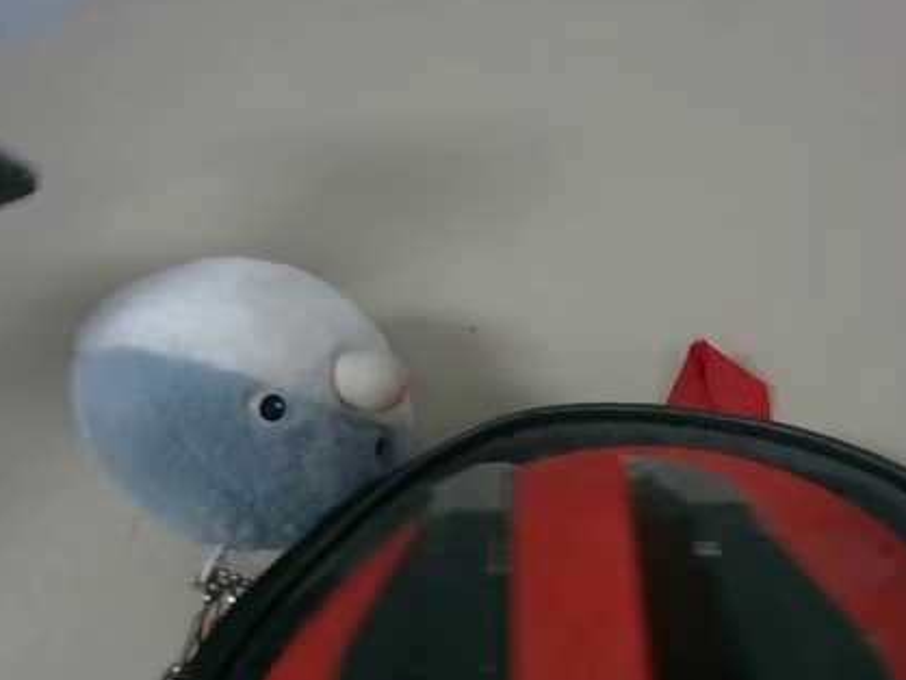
> Give me the range from the camera to the plush charm. (in millimetres) Roughly is fine.
175 mm
> Quick check: width of the plush charm? (in millimetres) Roughly is fine.
64 mm
